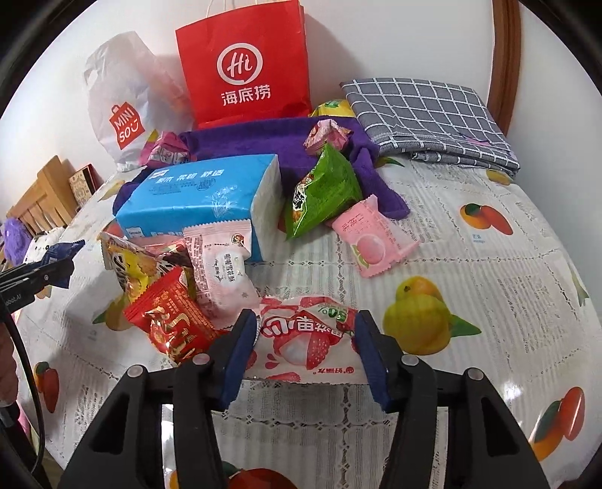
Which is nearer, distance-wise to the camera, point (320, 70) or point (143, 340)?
point (143, 340)

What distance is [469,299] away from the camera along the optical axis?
148mm

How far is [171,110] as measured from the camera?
0.339m

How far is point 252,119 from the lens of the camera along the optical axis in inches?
14.62

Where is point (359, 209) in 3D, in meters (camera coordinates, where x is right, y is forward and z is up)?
(0.045, 0.191, 0.039)

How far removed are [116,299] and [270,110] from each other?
0.380 m

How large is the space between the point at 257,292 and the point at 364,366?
0.299ft

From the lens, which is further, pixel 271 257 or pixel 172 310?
pixel 271 257

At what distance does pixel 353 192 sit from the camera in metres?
0.201

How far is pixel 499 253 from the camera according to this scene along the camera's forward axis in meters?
0.174

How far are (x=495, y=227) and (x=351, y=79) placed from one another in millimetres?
411

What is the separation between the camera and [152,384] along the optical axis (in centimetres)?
6.0

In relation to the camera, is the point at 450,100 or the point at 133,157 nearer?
the point at 450,100

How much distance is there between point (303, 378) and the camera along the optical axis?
0.096m

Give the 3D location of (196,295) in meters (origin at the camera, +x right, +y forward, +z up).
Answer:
(-0.077, 0.150, -0.028)

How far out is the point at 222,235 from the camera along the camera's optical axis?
162 millimetres

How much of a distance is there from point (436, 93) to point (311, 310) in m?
0.508

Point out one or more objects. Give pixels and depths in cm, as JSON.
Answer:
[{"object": "strawberry packet", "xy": [305, 339], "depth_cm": 10.8}]
